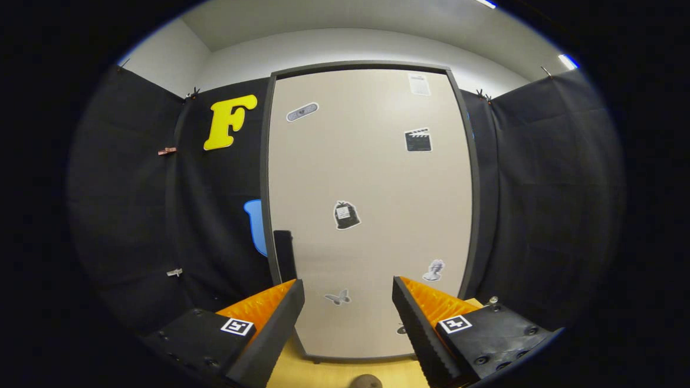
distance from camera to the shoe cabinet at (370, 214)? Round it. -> About 31 cm.
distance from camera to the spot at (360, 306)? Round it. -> About 32 cm.
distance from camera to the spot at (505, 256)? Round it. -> About 81 cm.
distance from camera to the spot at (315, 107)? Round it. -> About 31 cm.
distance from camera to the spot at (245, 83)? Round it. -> About 79 cm.
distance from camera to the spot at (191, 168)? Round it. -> About 74 cm.
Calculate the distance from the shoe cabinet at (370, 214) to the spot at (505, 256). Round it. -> Roughly 112 cm in a straight line.
